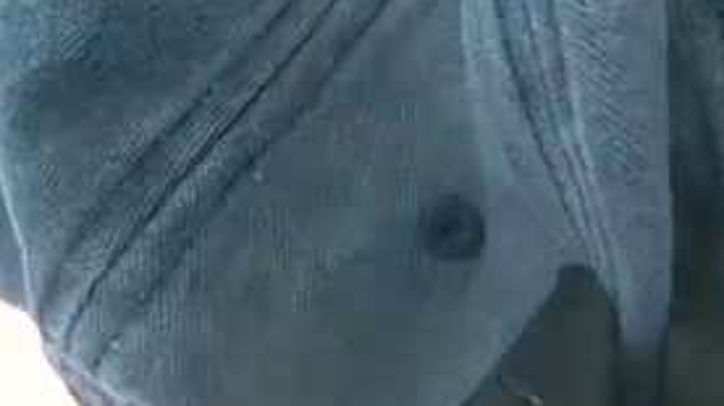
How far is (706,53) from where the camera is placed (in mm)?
93

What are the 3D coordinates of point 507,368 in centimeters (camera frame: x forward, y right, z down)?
(7.5, 1.3, 1.5)

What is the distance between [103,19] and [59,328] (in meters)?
0.040

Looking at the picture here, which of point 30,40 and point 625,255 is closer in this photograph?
point 625,255

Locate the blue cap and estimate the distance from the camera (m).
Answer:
[570, 100], 0.092 m

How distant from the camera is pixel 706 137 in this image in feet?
0.311

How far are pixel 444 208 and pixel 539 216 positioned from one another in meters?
0.014

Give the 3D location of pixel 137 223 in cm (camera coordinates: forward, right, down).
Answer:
(11.4, -2.7, 0.2)

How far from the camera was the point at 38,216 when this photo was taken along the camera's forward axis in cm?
11.6

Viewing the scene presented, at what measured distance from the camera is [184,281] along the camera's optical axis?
0.114 m

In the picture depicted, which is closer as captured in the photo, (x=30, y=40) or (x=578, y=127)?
(x=578, y=127)

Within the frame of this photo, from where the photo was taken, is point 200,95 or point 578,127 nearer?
point 578,127

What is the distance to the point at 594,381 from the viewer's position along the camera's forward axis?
0.236ft

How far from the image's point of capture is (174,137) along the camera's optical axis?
11.3 cm

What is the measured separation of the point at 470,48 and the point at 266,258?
3.8cm

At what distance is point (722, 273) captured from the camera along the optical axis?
3.79 inches

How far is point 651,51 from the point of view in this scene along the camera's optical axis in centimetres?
8.8
